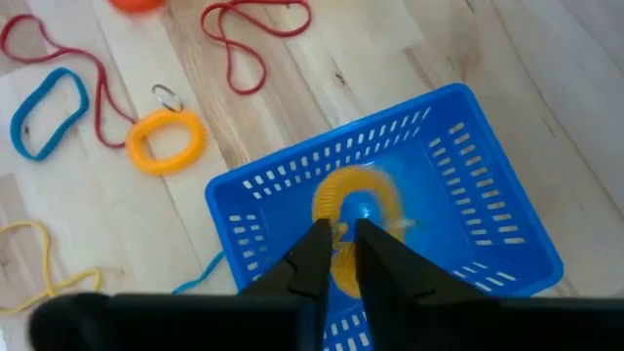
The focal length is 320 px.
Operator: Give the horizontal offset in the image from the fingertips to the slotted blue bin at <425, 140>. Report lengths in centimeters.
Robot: 6.7 right
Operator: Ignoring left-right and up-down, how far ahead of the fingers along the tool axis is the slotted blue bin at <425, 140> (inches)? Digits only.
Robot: 4.6
